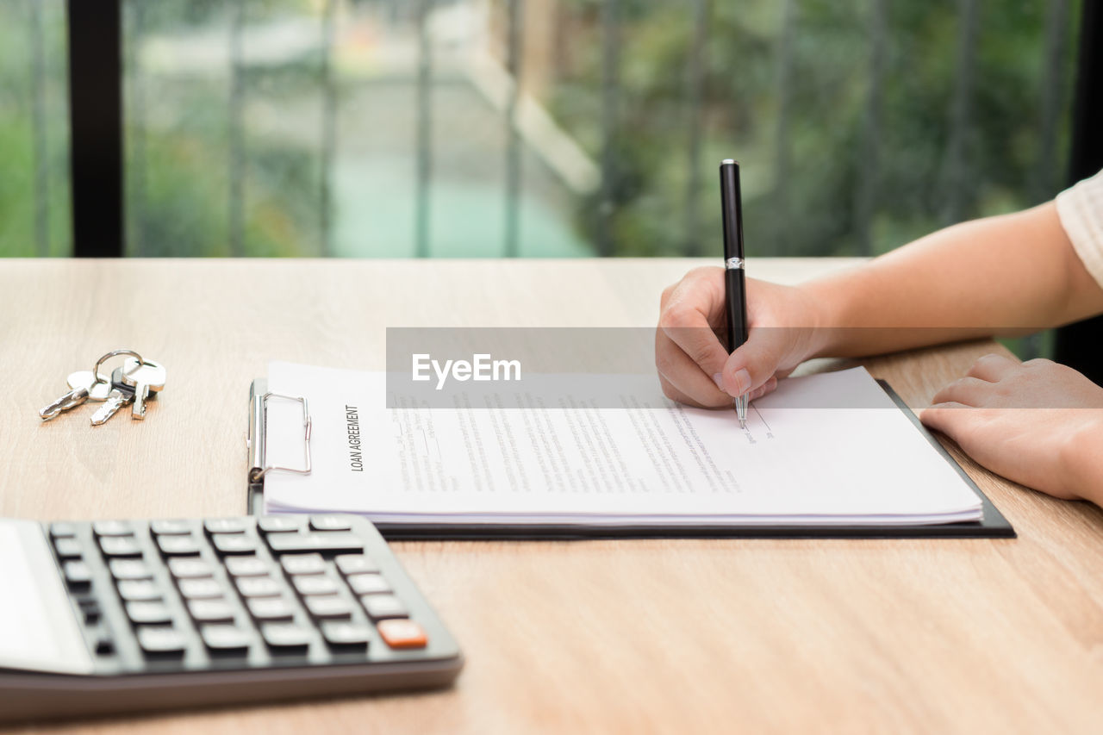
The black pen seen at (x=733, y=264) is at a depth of 82.1cm.
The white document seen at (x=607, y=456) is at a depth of 74.0cm.
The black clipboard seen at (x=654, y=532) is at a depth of 68.1cm.
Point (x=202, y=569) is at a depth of 60.5cm.
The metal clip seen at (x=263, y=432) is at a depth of 73.4cm.
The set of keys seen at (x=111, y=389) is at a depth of 79.4cm.
